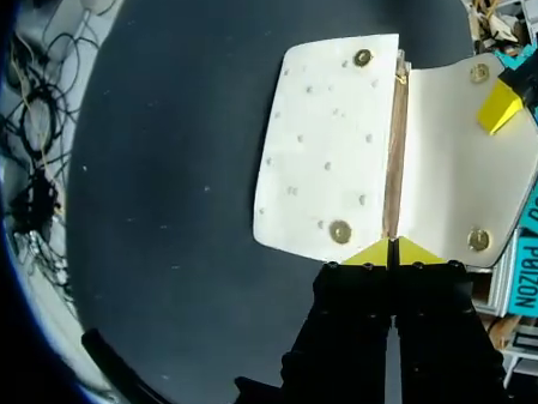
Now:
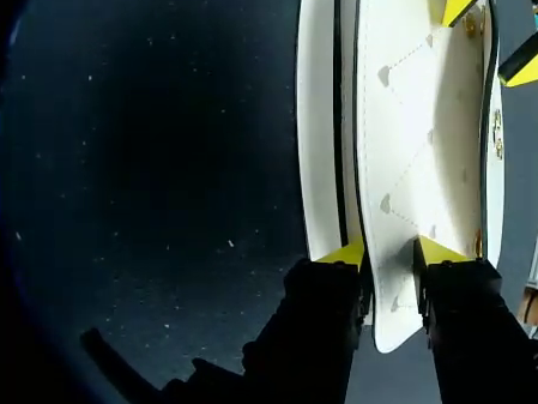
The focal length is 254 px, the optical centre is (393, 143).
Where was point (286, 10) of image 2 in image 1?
[243, 83]
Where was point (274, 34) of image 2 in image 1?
[237, 95]
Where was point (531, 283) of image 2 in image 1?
[490, 310]
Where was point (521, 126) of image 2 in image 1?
hidden
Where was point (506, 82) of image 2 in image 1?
moved
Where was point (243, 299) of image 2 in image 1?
[206, 222]
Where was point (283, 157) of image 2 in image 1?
[236, 154]
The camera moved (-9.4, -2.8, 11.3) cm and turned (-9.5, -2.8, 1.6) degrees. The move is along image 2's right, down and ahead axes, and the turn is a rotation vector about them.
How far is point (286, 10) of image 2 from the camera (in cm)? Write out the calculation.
Same point in image 1: (243, 83)
Lens distortion: too large to triangulate
Estimated depth ≈ 10.9 cm
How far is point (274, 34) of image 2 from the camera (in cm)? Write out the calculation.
Same point in image 1: (237, 95)
Lens distortion: too large to triangulate
Estimated depth ≈ 10.6 cm
